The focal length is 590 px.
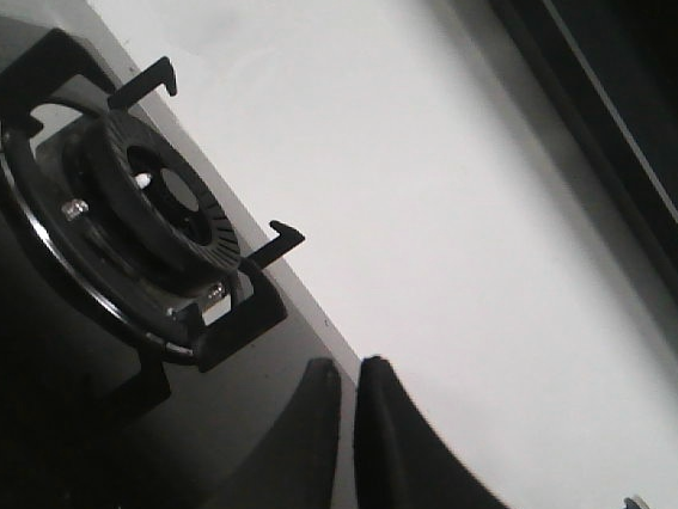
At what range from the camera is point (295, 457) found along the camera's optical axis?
74 millimetres

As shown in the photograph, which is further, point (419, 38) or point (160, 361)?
point (419, 38)

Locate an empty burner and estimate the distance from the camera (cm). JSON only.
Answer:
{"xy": [150, 210], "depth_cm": 28.6}

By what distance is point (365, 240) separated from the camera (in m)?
0.606

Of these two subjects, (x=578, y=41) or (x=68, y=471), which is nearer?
(x=68, y=471)

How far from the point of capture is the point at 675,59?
1.658 feet

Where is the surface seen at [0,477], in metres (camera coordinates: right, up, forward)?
(-0.094, -0.062, 0.170)

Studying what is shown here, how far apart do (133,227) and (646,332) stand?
55.0 cm

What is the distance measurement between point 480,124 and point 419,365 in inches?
10.24

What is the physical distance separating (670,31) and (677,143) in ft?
0.320

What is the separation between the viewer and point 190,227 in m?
0.343

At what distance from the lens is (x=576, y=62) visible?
495mm

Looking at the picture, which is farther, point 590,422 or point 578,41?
point 590,422

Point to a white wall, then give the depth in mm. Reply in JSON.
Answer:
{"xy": [447, 210], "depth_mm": 597}

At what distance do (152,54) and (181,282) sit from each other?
1.132 feet

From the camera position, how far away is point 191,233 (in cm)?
34.1

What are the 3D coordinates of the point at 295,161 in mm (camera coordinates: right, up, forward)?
(-43, 93, 589)

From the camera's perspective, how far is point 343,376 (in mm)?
536

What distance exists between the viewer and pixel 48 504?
178mm
